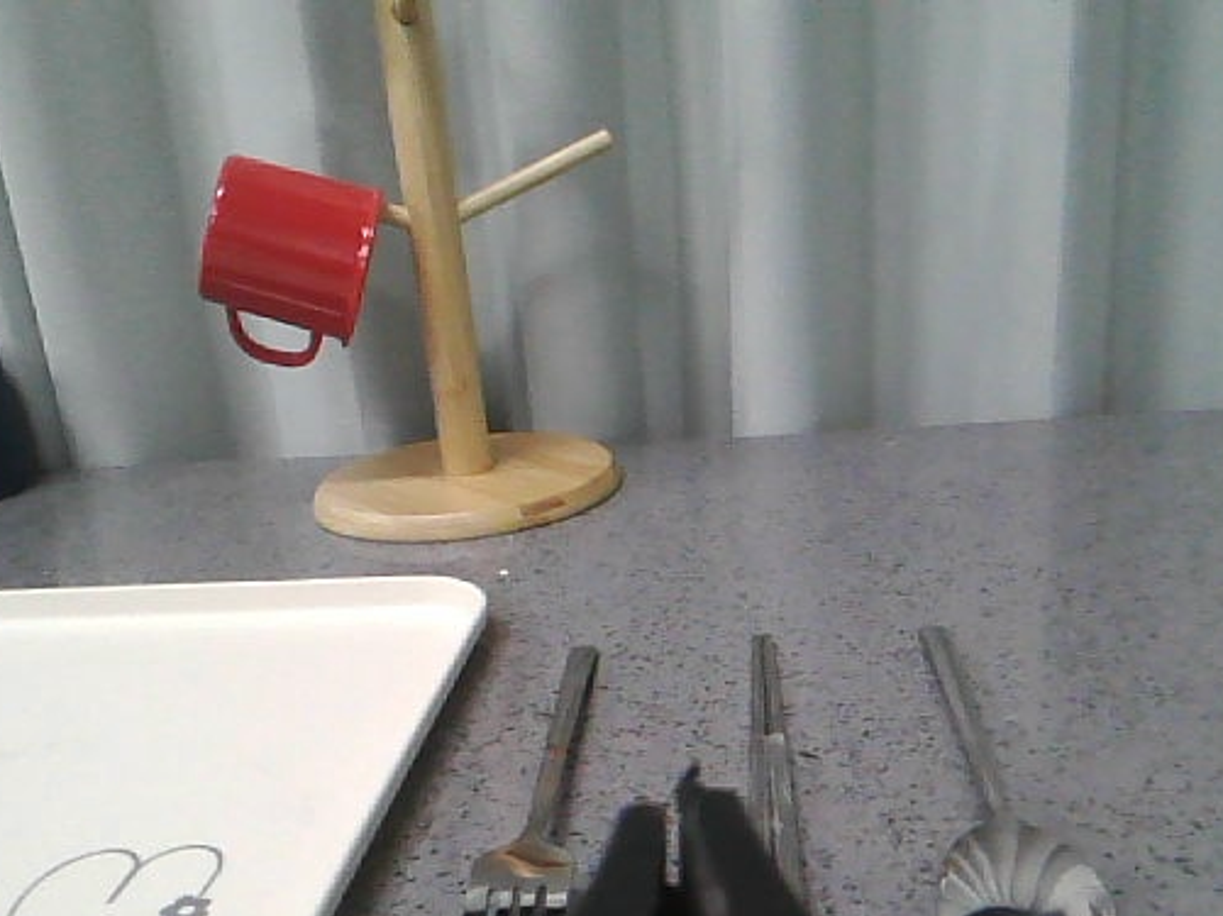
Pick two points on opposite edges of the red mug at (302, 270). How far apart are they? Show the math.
True span ~ 6.7 cm
Opposite edges: (204, 246), (363, 285)
Span in the image = sqrt((363 - 204)**2 + (285 - 246)**2) = 164 px
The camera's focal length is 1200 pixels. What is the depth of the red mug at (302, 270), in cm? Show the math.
Distance from the camera = focal length * true span / span in the image = 1200 * 6.7 / 164 = 49.0 cm
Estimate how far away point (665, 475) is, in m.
0.608
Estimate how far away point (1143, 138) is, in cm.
61.8
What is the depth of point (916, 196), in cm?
63.0
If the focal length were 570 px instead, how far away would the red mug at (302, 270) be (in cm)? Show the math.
Distance from the camera = focal length * true span / span in the image = 570 * 6.7 / 164 = 23.3 cm
